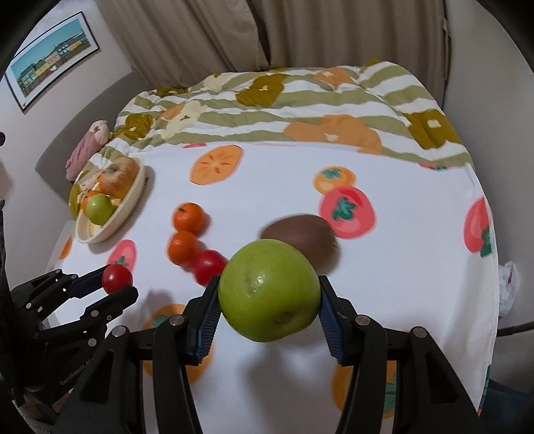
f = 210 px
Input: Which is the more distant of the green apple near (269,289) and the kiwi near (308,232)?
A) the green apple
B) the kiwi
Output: B)
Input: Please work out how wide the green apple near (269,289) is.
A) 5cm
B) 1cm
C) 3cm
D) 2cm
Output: A)
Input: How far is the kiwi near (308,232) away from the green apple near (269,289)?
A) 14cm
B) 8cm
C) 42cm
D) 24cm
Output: B)
